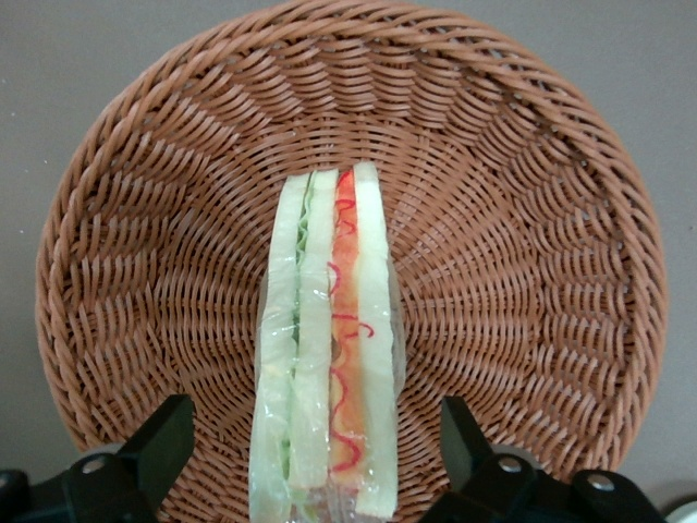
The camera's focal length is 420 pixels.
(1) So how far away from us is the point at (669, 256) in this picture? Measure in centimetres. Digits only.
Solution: 24.6
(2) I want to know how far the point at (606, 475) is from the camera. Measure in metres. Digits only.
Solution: 0.096
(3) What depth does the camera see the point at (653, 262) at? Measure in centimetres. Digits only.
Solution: 18.6
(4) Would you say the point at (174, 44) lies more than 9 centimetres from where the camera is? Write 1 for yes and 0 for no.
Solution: 1
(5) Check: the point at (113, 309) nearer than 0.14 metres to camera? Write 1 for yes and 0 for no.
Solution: 0
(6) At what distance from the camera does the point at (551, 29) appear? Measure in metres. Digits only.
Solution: 0.225
